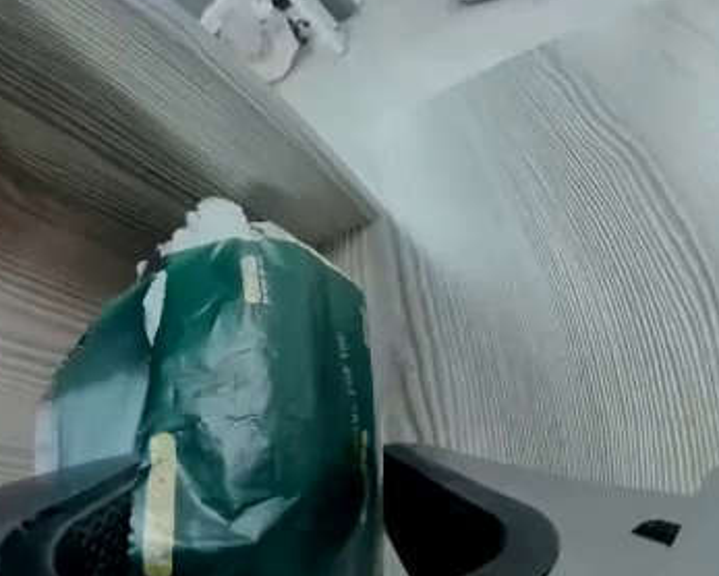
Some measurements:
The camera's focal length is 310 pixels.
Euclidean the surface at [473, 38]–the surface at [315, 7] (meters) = 1.3
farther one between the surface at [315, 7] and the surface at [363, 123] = surface at [315, 7]
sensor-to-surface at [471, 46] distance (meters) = 1.3
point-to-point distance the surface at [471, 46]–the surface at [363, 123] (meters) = 0.6
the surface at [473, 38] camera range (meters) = 1.3
